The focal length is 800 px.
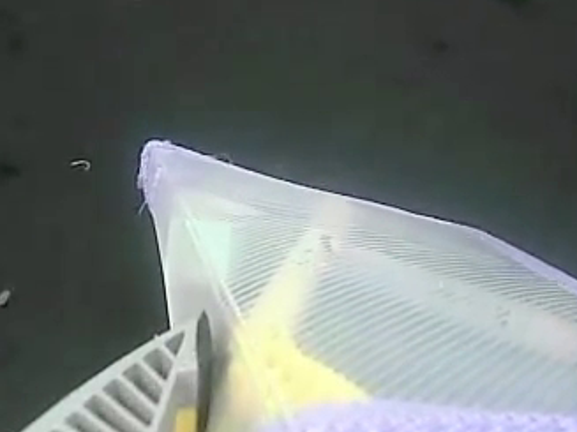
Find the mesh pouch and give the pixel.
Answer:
[459, 314]

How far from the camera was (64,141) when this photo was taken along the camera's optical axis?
340 mm

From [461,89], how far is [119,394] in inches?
11.22

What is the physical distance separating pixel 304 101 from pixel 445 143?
0.07 m

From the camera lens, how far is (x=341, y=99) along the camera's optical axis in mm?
359

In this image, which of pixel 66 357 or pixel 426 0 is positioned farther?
pixel 426 0

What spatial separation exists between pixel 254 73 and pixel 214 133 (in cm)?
3.5

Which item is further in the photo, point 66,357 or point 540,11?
point 540,11

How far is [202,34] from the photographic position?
36.2 centimetres

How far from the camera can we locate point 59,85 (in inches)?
13.67

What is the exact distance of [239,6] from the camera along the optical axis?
36.8 centimetres

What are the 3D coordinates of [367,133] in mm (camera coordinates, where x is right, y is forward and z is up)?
(35, 355, 37)

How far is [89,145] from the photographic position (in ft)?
1.12

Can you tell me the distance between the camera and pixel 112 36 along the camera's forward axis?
357 mm

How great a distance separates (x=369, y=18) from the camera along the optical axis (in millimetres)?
374

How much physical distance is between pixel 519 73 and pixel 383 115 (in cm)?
7.0

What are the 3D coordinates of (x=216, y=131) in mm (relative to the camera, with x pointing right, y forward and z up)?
(-31, 348, 37)
